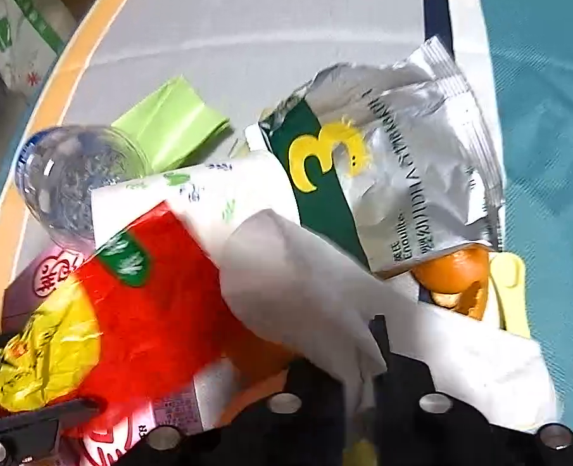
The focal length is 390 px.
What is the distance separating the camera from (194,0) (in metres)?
0.317

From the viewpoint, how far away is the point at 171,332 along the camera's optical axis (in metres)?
0.142

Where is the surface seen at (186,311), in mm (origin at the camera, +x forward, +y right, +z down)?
(142, -38, 29)

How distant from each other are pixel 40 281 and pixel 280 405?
0.194m

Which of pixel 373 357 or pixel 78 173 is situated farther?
pixel 78 173

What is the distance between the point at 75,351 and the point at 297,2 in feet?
0.959

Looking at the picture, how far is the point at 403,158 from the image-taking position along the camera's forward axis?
168 millimetres

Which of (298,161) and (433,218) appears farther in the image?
(298,161)

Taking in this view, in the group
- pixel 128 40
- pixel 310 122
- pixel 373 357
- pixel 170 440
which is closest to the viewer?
pixel 170 440

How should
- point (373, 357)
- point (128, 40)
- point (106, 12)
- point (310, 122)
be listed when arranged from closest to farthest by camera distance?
point (373, 357) < point (310, 122) < point (128, 40) < point (106, 12)

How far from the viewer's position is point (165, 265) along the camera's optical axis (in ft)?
0.443

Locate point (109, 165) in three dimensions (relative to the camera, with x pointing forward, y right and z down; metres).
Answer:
(0.179, -0.090, -0.033)

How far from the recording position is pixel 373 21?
0.846ft

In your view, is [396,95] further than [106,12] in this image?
No

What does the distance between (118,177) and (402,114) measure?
5.53 inches

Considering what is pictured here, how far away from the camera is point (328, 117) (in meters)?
0.186

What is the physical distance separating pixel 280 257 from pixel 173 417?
0.109m

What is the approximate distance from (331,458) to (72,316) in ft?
0.344

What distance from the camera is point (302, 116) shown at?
0.195 meters

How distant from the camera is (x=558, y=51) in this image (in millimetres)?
216

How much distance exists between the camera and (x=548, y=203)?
0.614 ft

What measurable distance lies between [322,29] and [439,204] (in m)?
0.183

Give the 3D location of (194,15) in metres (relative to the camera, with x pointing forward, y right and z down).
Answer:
(0.308, -0.091, -0.193)
